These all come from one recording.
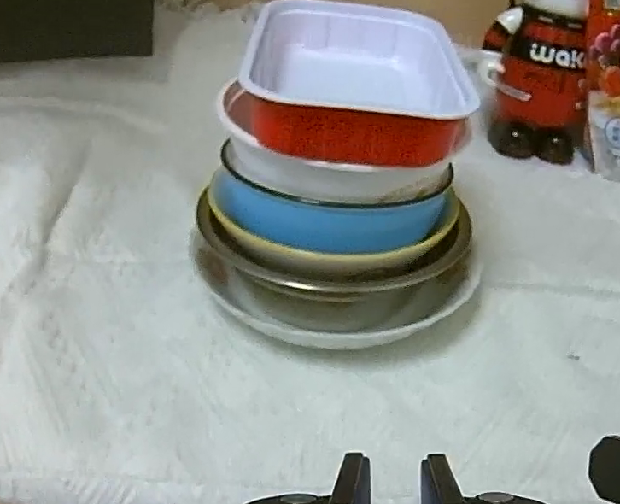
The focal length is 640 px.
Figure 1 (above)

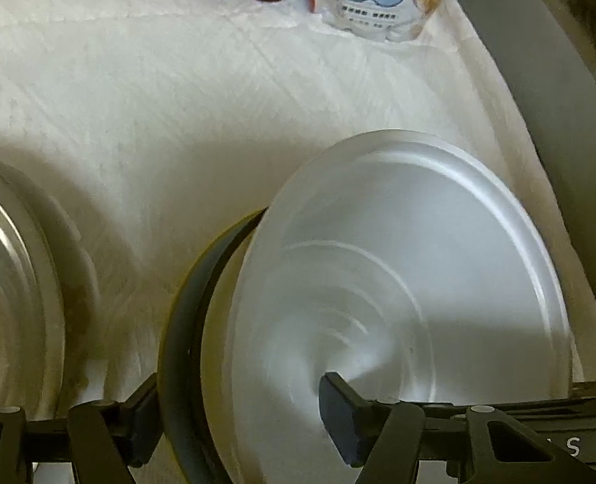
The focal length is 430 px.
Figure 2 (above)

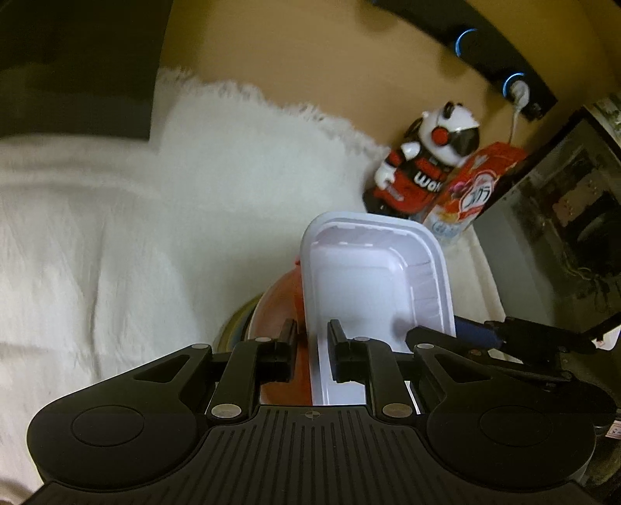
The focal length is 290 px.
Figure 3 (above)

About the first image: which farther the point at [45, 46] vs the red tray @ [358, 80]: The point at [45, 46]
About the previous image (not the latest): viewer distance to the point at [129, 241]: 0.217 m
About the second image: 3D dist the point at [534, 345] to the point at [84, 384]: 0.199 m
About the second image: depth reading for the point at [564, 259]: 0.300 m
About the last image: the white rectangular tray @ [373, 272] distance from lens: 0.200 m
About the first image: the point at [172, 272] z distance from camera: 0.446 m
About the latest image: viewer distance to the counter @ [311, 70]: 0.368 m
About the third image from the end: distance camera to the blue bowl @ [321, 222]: 0.342 m
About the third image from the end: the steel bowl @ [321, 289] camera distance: 0.345 m
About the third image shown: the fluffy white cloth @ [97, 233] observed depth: 0.259 m
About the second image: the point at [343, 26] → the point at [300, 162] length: 0.148 m
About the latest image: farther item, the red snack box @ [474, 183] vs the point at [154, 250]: The red snack box @ [474, 183]
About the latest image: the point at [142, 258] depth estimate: 0.293 m
